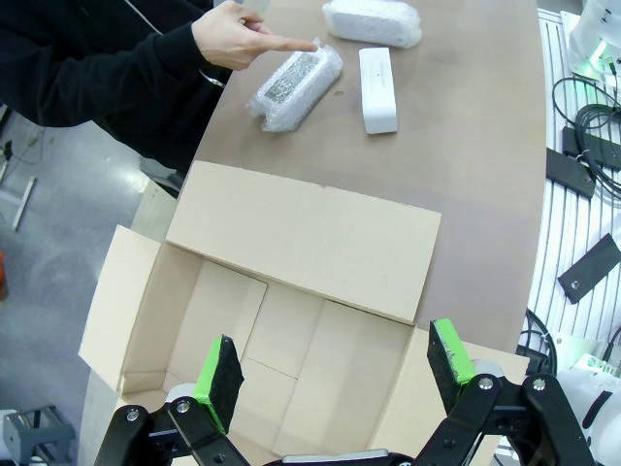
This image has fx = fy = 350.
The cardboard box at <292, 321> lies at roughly 489 millimeters from the camera.
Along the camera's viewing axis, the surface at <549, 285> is 527 millimeters out.
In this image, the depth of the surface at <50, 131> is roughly 2438 millimeters.
